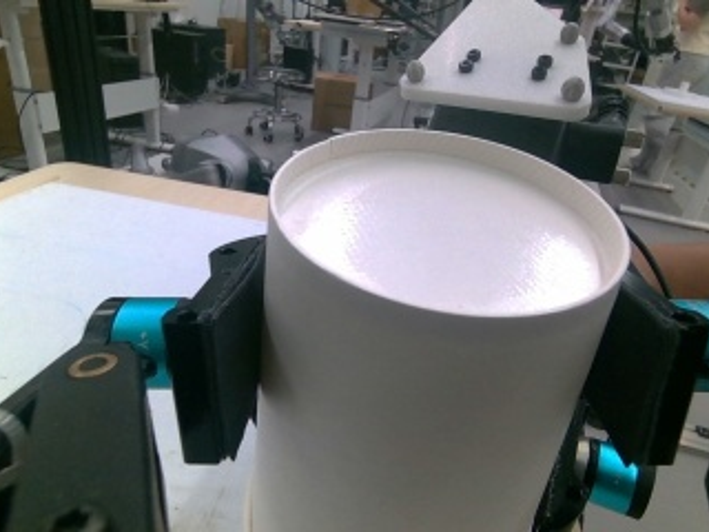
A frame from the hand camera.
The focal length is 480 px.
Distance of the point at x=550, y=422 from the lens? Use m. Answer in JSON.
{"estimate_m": 0.080}

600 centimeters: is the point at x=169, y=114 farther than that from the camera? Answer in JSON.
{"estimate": false}

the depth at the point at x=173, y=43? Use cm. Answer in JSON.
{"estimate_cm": 369.6}

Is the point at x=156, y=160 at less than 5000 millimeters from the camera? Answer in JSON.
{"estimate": true}

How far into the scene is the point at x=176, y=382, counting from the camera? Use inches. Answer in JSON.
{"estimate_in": 3.1}

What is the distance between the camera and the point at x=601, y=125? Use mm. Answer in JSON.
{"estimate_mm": 138}

